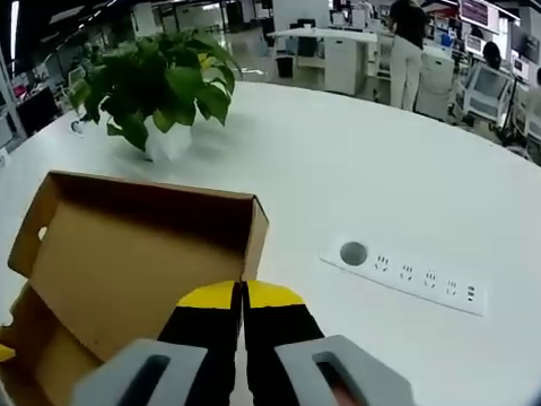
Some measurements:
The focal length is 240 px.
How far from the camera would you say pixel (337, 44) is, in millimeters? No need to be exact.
2245
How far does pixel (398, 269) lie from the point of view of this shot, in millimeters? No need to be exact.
299
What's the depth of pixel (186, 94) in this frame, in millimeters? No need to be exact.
374
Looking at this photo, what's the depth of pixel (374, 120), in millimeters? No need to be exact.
604
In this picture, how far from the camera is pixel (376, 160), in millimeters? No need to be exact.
476
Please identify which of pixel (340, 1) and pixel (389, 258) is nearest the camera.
pixel (389, 258)
